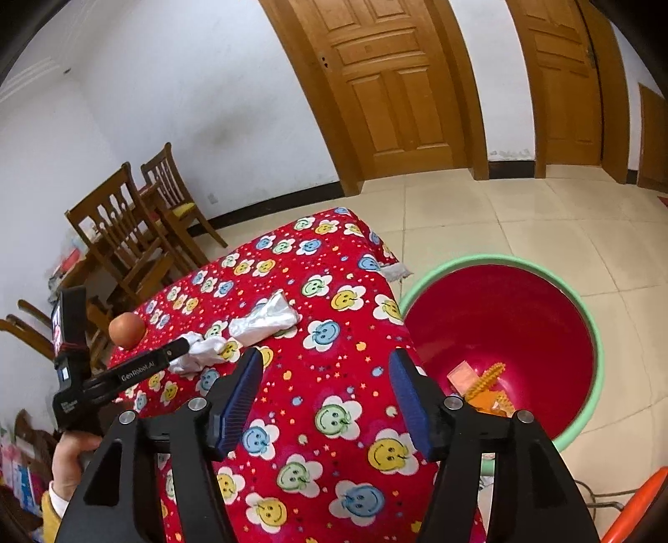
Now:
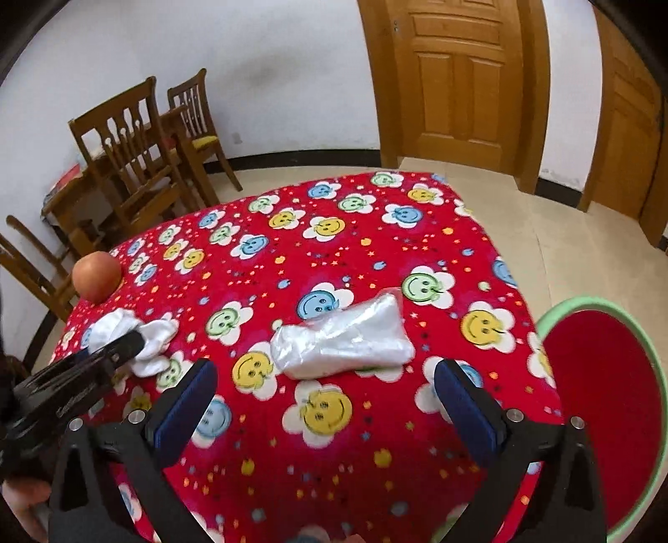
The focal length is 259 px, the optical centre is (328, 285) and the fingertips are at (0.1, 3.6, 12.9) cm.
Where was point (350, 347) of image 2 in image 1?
[262, 321]
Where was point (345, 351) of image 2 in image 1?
[260, 323]
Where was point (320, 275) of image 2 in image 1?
[260, 296]
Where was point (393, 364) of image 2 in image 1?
[287, 326]
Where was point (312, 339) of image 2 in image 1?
[246, 321]
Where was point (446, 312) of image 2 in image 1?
[324, 297]
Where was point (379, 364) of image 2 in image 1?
[281, 327]
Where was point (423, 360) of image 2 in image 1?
[308, 324]
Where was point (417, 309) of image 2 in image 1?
[308, 299]
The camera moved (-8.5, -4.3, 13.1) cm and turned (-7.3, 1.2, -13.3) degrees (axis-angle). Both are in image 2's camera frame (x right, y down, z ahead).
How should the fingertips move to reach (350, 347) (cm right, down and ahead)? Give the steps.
Same point in image 1: (262, 321)
Lens distortion: small
Corrected for the turn = (262, 321) rotated by (7.3, -1.2, 13.3) degrees = (254, 271)
Parallax in x = 254 - 350 = -96 px
Pixels from centre = 254 - 328 = -74 px
Depth = (focal length * move right - pixels from centre * move ahead) / parallax = (259 * (-8.5) - (-74) * 13.1) / (-96) = (-2201.5 - (-969.4)) / (-96) = -1232.1 / (-96) = 12.8 cm
Right of the camera = (x - centre x) * depth / focal length = (350 - 328) * 12.8 / 259 = 1.1 cm
Down from the camera = (y - centre y) * depth / focal length = (347 - 285) * 12.8 / 259 = 3.1 cm
From the fingertips = (right, down, depth) - fingertips = (1.1, 3.1, 12.8) - (0.1, 3.6, 12.9) = (1.0, -0.5, -0.1) cm
Would the fingertips close on that exact spot? yes
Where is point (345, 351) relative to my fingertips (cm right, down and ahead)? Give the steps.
Same point in image 1: (260, 323)
Lens distortion: small
Corrected for the turn = (260, 323) rotated by (7.3, -1.2, 13.3) degrees = (252, 273)
Parallax in x = 252 - 345 = -93 px
Pixels from centre = 252 - 328 = -76 px
Depth = (focal length * move right - pixels from centre * move ahead) / parallax = (259 * (-8.5) - (-76) * 13.1) / (-93) = (-2201.5 - (-995.6)) / (-93) = -1205.9 / (-93) = 13.0 cm
Right of the camera = (x - centre x) * depth / focal length = (345 - 328) * 13.0 / 259 = 0.9 cm
Down from the camera = (y - centre y) * depth / focal length = (351 - 285) * 13.0 / 259 = 3.3 cm
From the fingertips = (right, down, depth) - fingertips = (0.9, 3.3, 13.0) - (0.1, 3.6, 12.9) = (0.8, -0.3, 0.1) cm
Would the fingertips close on that exact spot? yes
